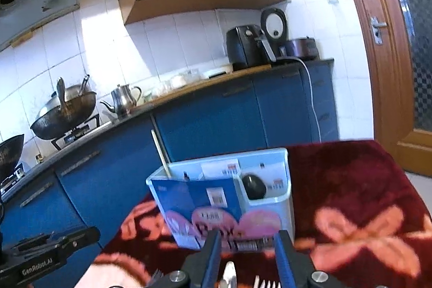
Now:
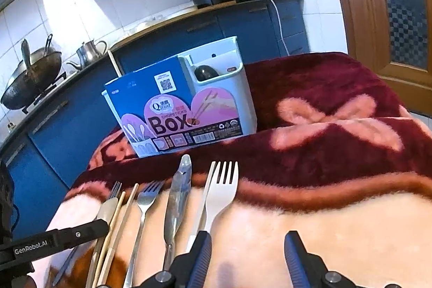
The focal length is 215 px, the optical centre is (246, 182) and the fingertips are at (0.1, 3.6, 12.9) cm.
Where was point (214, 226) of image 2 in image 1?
out of view
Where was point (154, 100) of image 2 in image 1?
[203, 210]
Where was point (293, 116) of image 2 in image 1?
[328, 228]
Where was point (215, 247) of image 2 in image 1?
out of view
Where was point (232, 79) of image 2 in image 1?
[281, 203]
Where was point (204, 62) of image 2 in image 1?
[251, 169]
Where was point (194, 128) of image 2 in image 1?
[239, 239]
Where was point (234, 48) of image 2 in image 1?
[282, 160]
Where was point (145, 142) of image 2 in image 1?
[188, 237]
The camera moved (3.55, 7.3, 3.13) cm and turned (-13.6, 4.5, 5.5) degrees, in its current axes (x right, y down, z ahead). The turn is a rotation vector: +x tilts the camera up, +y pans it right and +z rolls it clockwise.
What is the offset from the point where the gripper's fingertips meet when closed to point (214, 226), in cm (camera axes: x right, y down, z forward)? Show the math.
Same point in image 1: out of view, so can't triangulate
Estimated depth ~ 16.9 cm
Right of the camera ~ -2.6 cm
Down from the camera ~ 3.6 cm
Offset = (right, down, depth) - fingertips = (-2.6, 3.6, 16.9) - (0.1, 3.6, 12.9) = (-2.7, 0.0, 4.0) cm
Would the fingertips close on that exact spot? no
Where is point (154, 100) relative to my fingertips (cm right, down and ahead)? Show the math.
Same point in image 1: (203, 210)
Lens distortion: too large to triangulate
Estimated depth ~ 21.9 cm
Right of the camera ~ -10.6 cm
Down from the camera ~ -9.4 cm
Offset = (right, down, depth) - fingertips = (-10.6, -9.4, 21.9) - (0.1, 3.6, 12.9) = (-10.7, -13.0, 9.0) cm
Would the fingertips close on that exact spot? no
